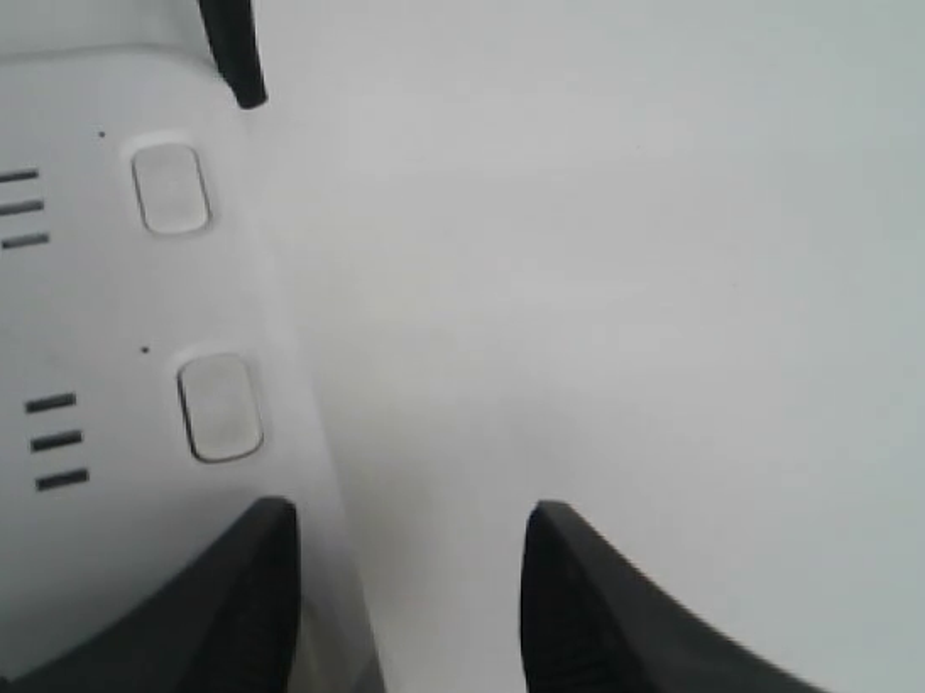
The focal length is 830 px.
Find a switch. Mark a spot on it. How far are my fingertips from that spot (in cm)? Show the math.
Where the fingertips would meet: at (411, 605), depth: about 12.0 cm
Switch: at (217, 384), depth: about 14.1 cm
Forward = object depth - fingertip depth = 14.1 - 12.0 = 2.1 cm
Right of the fingertips: about -3.3 cm
Down from the fingertips: about -3.1 cm
Total distance = sqrt(forward^2 + right^2 + down^2) = sqrt(2.1^2 + (-3.3)^2 + (-3.1)^2) = 5.0 cm
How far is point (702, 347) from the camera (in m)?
0.189
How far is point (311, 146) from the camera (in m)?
0.191
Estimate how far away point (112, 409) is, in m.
0.137
